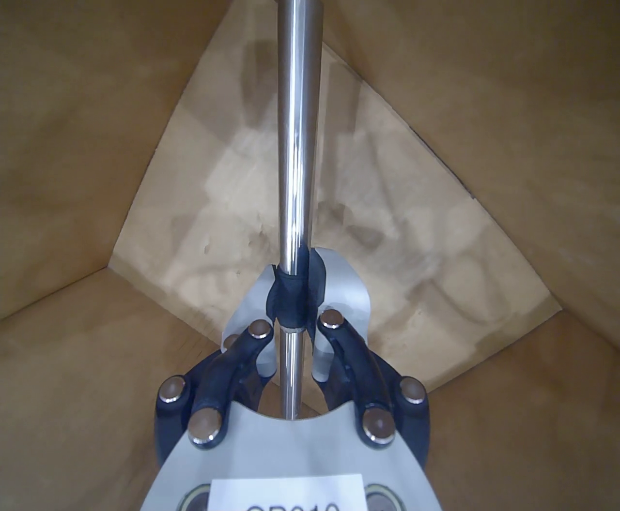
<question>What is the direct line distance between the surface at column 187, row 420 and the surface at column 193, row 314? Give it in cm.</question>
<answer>15.3 cm</answer>
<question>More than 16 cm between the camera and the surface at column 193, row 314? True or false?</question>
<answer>true</answer>
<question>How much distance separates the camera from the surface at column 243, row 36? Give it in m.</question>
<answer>0.134 m</answer>
